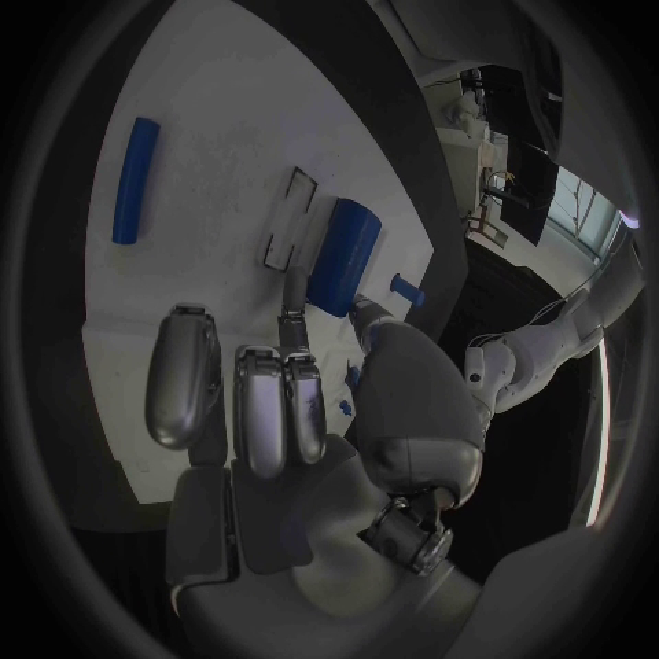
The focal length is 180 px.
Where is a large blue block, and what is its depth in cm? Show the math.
Pixel: (343, 256)
Edge pixels: (319, 249), (366, 266)
Size in pixels = √((366 - 319)² + (266 - 249)²) = 50 px
Physical size ≈ 3.4 cm
Distance from the camera = focal length × physical size / size in pixels = 180 × 3.4 / 50 = 12.2 cm
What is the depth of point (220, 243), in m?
0.10
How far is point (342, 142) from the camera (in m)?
0.12
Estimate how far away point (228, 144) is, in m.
0.08
